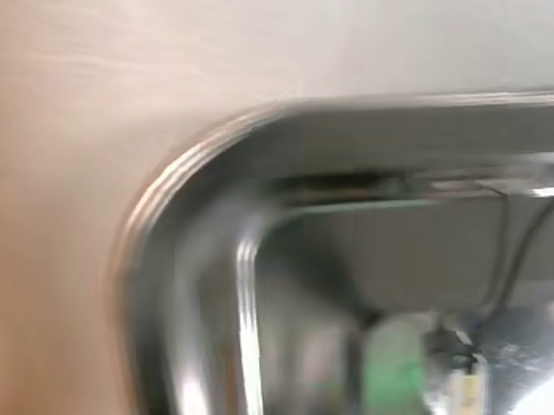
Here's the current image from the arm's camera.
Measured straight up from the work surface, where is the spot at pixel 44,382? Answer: It's 0 millimeters up.
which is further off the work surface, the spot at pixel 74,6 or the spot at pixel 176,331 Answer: The spot at pixel 176,331 is higher.
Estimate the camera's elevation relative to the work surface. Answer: The camera is at 143 millimeters.
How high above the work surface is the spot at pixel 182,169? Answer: Its height is 31 millimeters.
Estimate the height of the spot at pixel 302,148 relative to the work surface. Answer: It's 32 millimeters up.
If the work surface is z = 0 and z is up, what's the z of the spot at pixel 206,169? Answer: Its height is 32 millimeters.
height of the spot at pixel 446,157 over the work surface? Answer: It's 31 millimeters up.
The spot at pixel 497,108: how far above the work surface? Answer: It's 32 millimeters up.
